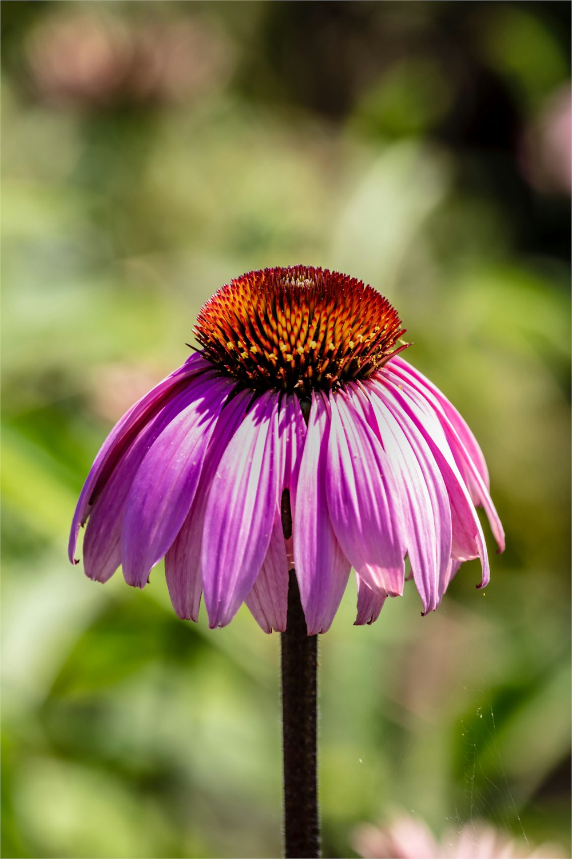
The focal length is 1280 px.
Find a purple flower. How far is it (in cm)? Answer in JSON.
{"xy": [289, 462], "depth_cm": 19.3}
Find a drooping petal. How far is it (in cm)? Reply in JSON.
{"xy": [316, 528], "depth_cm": 18.5}
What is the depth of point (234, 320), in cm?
21.0
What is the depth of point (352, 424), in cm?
19.3
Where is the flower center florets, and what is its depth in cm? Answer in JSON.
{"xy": [297, 329], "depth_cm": 20.6}
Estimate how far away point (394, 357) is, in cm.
21.6
